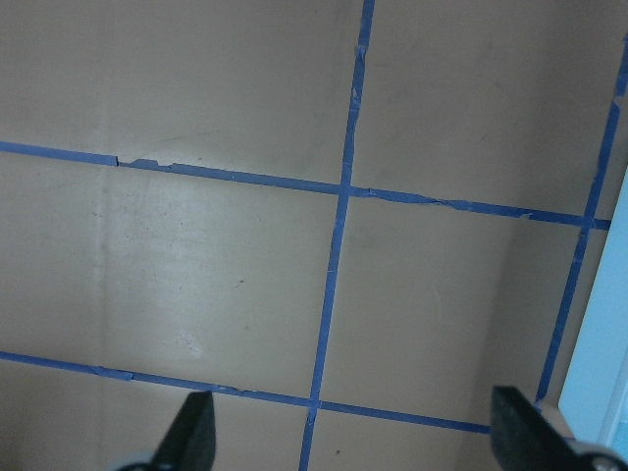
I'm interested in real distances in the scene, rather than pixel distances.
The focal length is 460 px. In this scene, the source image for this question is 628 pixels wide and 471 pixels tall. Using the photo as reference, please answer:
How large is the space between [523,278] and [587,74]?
0.20m

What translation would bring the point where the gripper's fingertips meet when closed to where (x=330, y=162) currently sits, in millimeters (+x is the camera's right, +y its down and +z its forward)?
(2, -130, 288)

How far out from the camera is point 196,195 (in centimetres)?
46.6

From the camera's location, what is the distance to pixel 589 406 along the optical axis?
42.6 centimetres

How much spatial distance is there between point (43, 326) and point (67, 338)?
0.03 meters

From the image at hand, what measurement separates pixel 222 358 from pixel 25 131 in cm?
31.3

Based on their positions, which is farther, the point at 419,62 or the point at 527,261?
the point at 527,261

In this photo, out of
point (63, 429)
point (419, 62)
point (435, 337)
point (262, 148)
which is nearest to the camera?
point (419, 62)

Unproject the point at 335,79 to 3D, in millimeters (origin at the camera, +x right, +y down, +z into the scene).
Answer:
(18, -147, 431)

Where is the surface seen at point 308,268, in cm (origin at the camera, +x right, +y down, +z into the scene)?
(-0.8, 3.4, 47.3)

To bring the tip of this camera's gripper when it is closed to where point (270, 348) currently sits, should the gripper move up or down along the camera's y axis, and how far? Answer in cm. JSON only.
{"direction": "down", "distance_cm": 6.6}

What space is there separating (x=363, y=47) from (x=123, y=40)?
9.07 inches

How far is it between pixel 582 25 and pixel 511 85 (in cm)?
7.8

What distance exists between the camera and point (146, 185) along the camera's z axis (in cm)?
46.8

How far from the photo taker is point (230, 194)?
463 mm

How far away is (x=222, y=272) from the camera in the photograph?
1.580ft

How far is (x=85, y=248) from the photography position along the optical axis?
1.600 feet

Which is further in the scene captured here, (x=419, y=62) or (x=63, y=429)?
(x=63, y=429)

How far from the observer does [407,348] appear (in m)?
0.48

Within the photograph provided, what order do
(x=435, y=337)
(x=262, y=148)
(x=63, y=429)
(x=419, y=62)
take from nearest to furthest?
1. (x=419, y=62)
2. (x=262, y=148)
3. (x=435, y=337)
4. (x=63, y=429)

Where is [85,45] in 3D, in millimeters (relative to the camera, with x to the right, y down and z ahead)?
(-223, -184, 441)

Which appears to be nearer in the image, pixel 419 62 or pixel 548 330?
pixel 419 62

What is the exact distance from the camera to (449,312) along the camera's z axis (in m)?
0.47

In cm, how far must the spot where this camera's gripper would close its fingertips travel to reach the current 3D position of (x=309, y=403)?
37.1

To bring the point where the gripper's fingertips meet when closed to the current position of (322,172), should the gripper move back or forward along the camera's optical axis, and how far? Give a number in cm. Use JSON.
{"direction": "forward", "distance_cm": 29.1}

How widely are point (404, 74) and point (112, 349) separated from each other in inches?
16.79

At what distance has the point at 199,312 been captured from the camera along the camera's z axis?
1.619 feet
